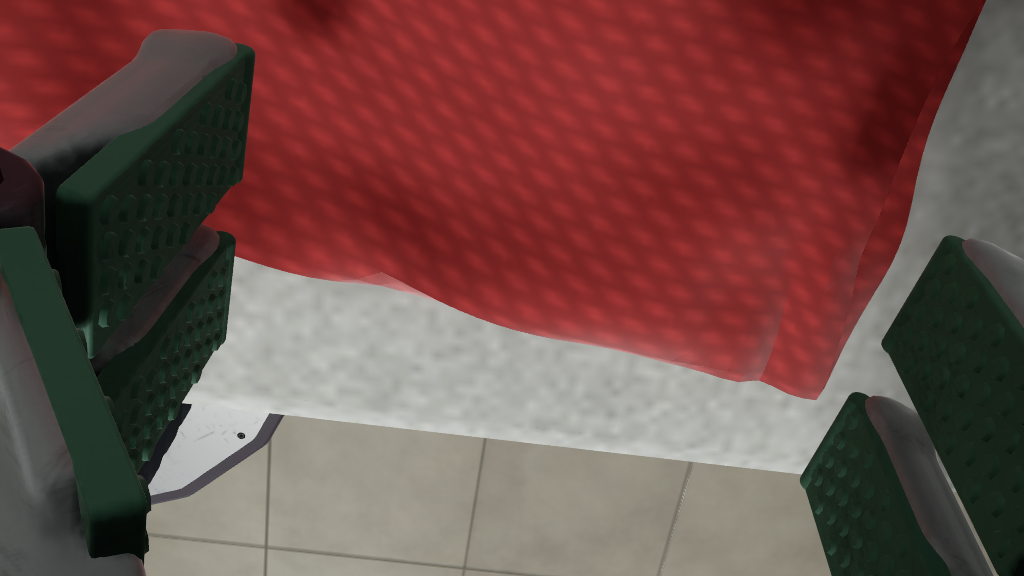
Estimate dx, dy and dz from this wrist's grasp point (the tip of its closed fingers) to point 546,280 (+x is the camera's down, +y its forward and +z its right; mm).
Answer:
(-5, 61, 0)

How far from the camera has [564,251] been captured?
0.197 metres

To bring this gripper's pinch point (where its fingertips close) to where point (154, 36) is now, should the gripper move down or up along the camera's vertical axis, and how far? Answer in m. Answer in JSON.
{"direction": "up", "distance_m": 0.035}

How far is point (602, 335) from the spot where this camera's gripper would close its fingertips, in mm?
68

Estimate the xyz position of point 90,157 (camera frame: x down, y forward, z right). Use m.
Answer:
(-0.013, 0.094, -0.043)

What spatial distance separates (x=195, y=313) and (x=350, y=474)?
124.4 centimetres

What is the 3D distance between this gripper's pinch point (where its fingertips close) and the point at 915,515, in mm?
56

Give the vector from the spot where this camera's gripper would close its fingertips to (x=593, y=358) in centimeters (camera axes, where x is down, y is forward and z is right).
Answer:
(1.4, 8.5, 1.3)

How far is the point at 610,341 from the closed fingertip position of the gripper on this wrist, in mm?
70

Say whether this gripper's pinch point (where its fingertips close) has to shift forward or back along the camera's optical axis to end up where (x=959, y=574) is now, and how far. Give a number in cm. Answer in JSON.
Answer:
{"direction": "back", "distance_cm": 1.8}

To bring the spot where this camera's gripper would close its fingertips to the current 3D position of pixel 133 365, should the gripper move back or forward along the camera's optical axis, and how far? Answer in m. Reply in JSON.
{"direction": "back", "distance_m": 0.024}

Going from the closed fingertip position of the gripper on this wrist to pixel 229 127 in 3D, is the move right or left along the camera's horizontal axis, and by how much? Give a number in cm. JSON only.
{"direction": "left", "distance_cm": 4.4}

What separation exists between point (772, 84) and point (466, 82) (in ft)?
0.204

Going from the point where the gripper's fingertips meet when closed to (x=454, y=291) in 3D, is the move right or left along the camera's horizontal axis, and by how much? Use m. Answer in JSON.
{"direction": "left", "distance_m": 0.019}

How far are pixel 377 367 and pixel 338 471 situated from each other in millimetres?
1151

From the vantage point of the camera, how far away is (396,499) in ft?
4.423

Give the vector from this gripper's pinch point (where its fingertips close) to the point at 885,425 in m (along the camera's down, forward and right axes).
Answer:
(0.018, 0.004, 0.050)

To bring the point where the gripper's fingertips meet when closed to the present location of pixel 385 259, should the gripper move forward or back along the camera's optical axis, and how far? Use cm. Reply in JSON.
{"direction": "forward", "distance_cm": 5.6}

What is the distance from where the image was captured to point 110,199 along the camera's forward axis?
8.8 cm

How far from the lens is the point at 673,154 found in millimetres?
193
